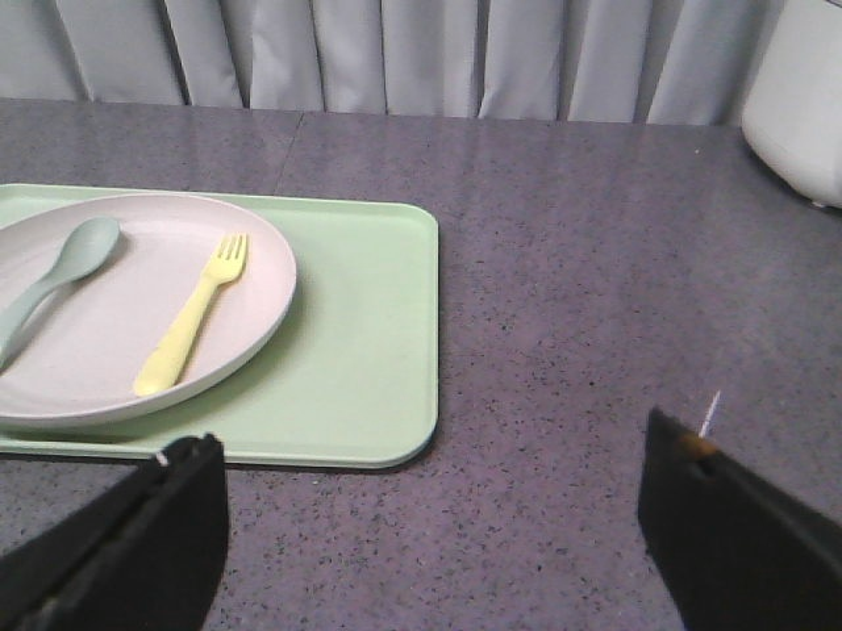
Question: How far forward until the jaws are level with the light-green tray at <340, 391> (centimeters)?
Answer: About 23.8 centimeters.

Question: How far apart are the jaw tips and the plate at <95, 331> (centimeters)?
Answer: About 35.6 centimeters.

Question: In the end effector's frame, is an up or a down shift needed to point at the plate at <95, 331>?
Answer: Down.

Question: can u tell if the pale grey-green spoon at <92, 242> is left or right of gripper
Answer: Left.

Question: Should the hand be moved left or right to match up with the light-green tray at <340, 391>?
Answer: Left.

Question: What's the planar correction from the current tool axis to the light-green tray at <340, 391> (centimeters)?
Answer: 5.0 centimeters left, 11.2 centimeters down.

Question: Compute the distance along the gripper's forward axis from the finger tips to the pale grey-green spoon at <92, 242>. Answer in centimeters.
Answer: About 34.7 centimeters.

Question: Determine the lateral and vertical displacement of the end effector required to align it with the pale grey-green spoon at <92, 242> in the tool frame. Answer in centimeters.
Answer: 23.5 centimeters left, 5.3 centimeters down.

